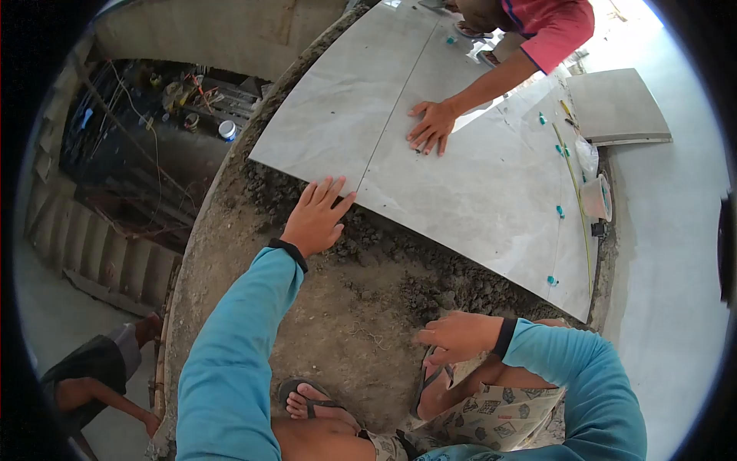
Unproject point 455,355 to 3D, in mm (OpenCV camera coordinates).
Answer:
(124, 164, 320)

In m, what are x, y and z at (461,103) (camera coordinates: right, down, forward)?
(0.226, -0.377, 0.505)

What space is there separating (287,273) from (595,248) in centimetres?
152.3

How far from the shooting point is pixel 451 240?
1.814 ft

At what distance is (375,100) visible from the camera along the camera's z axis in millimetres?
496

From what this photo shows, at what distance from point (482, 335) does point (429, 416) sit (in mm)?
383

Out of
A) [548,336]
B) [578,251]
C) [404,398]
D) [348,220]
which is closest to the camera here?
[548,336]

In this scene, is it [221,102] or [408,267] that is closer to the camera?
[408,267]

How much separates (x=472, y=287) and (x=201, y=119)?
13.910 feet

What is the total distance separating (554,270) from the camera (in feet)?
2.369

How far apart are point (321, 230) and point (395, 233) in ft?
0.624

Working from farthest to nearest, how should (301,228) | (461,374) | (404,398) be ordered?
(461,374) → (404,398) → (301,228)

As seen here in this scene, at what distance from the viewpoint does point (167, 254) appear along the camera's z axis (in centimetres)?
155.3

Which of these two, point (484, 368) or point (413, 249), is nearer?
point (484, 368)

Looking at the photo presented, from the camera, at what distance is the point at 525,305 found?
712 mm

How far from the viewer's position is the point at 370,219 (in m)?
0.519

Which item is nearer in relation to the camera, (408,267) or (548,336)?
(548,336)

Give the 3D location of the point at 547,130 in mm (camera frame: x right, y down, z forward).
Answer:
(798, -542, 774)

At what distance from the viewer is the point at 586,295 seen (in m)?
0.883

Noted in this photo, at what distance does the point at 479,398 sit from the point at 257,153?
647 mm

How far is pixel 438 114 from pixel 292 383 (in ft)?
2.419

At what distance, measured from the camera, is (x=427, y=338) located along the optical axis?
1.218 feet

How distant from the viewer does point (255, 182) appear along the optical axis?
0.445 metres
